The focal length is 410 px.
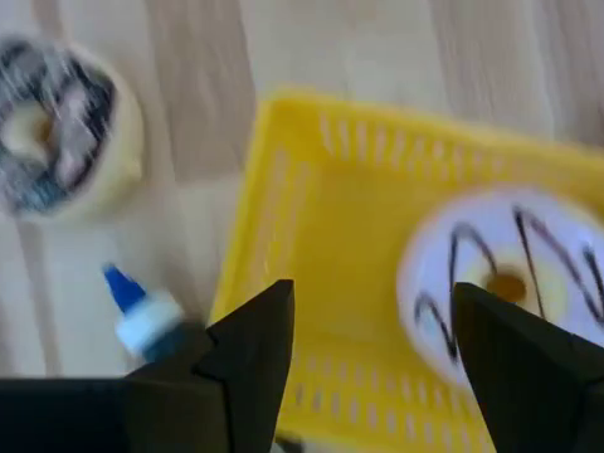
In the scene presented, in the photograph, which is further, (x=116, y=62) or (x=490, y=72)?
(x=116, y=62)

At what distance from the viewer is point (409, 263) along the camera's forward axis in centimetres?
16.1

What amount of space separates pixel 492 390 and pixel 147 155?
18.5cm

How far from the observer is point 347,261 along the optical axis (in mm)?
190

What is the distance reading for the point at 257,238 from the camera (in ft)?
0.481

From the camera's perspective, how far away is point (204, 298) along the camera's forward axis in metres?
0.204

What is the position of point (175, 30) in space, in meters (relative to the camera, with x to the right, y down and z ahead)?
(-0.061, -0.095, 0.203)

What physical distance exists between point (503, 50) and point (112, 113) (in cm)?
17.3

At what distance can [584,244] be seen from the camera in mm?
131

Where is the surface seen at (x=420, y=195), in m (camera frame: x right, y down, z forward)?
(0.054, -0.014, 0.182)

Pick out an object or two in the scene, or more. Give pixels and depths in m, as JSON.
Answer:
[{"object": "yellow basket", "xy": [310, 227], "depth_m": 0.190}]

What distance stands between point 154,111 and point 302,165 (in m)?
0.086

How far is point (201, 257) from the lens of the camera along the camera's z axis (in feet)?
0.670

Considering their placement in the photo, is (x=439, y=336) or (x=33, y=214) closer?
(x=439, y=336)

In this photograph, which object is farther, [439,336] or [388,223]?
[388,223]

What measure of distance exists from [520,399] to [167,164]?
182 millimetres

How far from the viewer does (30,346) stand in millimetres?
223

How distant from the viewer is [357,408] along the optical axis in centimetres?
14.8
